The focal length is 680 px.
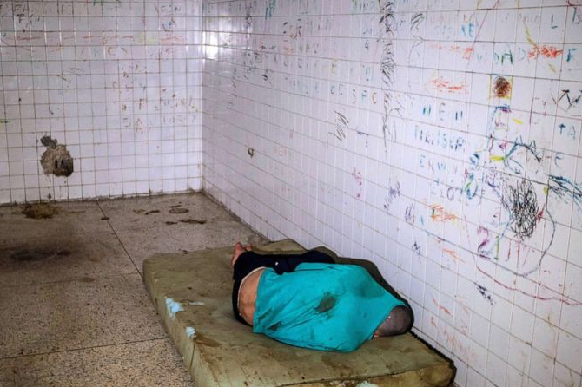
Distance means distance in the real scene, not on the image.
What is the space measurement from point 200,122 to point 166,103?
15.0 inches

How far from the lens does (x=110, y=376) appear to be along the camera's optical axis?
3186 mm

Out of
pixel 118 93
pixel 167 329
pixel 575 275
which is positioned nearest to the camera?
pixel 575 275

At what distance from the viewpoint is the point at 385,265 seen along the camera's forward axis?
11.9 ft

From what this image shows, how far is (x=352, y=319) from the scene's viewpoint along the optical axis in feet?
10.0

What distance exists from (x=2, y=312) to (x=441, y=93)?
2690mm

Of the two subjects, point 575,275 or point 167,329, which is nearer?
point 575,275

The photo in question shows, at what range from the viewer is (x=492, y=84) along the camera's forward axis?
2.82 metres

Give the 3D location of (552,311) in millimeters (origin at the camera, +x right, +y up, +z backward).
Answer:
(975, -441, -2633)

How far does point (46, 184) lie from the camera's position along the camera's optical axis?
20.0ft

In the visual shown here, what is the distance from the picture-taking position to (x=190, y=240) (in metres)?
5.20

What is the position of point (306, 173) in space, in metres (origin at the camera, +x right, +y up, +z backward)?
(0.10, 0.13, -4.46)

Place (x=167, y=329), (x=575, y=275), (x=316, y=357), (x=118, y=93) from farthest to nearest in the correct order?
(x=118, y=93) → (x=167, y=329) → (x=316, y=357) → (x=575, y=275)

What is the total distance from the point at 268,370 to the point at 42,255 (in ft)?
8.42

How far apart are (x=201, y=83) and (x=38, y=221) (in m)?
1.98

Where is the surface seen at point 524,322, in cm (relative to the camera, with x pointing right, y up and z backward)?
(92, -51, -276)

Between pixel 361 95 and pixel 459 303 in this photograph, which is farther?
pixel 361 95

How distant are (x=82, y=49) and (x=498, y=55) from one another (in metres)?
4.20

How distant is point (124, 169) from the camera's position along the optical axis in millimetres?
6340

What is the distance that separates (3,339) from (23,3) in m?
3.32

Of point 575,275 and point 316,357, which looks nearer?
point 575,275

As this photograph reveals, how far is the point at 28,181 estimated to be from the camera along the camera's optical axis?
603 cm

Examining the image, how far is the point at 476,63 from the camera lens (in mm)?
2893
